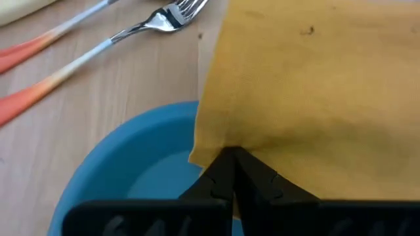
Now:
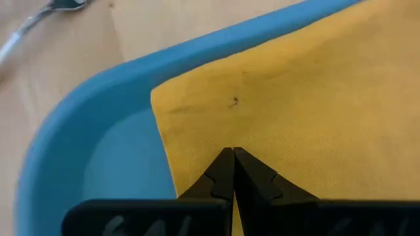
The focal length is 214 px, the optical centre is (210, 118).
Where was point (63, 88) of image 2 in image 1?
[132, 102]
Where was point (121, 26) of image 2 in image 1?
[206, 59]
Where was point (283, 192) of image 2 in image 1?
on the gripper
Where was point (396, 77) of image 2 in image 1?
out of view
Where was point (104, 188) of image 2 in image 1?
hidden
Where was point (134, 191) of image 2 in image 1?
hidden
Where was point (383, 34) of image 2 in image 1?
out of view
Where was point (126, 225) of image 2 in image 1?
on the gripper
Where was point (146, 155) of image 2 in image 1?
hidden
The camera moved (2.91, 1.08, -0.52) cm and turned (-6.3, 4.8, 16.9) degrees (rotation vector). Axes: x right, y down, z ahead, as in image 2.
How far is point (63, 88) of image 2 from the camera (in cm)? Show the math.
In image 1: (132, 102)
Lens distortion: small
Corrected for the turn = (132, 102) rotated by (6.3, -4.8, -16.9) degrees = (106, 105)
Shift in x = 106 - 63 = 43 px
Pixels from centre = 106 - 210 = -104 px
Depth = (focal length * move right - pixels from centre * move ahead) / shift = (214 * 2.91 - (-104) * (-0.52)) / 43 = (622.74 - 54.08) / 43 = 568.66 / 43 = 13.2 cm
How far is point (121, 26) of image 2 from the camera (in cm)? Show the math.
In image 1: (206, 59)
Lens distortion: small
Corrected for the turn = (206, 59) rotated by (6.3, -4.8, -16.9) degrees = (166, 39)
Shift in x = 166 - 121 = 45 px
Pixels from centre = 166 - 210 = -44 px
Depth = (focal length * move right - pixels from centre * move ahead) / shift = (214 * 2.91 - (-44) * (-0.52)) / 45 = (622.74 - 22.88) / 45 = 599.86 / 45 = 13.3 cm
